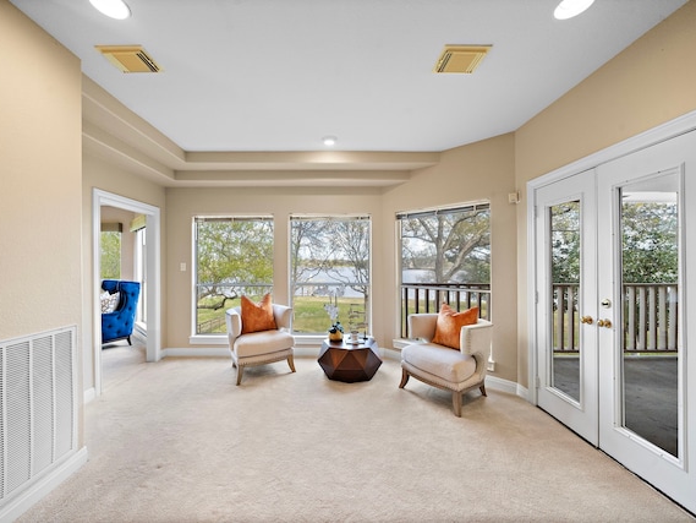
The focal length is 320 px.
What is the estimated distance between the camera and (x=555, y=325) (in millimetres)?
2774

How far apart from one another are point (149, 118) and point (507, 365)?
4217mm

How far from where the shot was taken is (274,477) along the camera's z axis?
192cm

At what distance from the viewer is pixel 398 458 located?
2135 millimetres

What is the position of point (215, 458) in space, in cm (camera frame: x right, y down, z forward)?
(-89, 132, 208)

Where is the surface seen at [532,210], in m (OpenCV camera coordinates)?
(1.69, -0.47, 3.01)

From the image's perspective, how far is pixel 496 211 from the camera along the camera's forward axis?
342cm

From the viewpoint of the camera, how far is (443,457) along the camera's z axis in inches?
85.1

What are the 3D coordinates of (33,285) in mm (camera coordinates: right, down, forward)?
(-1761, 137, 1694)

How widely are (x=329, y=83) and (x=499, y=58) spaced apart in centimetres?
114

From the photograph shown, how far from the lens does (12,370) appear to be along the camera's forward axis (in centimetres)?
156

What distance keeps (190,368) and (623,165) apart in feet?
15.0

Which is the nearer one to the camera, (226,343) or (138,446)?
(138,446)

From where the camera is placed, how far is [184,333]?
14.4ft

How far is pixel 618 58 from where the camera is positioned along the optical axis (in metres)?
2.13

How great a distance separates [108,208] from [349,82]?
578cm

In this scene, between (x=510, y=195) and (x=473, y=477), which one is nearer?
(x=473, y=477)

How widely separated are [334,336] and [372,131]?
7.40 feet

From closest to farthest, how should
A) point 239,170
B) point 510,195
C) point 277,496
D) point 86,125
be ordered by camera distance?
point 277,496, point 86,125, point 510,195, point 239,170

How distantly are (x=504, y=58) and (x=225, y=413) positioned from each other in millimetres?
3418

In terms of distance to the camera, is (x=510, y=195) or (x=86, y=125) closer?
(x=86, y=125)

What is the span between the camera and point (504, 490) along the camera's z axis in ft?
6.11

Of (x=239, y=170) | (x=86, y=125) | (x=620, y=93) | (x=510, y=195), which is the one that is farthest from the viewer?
(x=239, y=170)
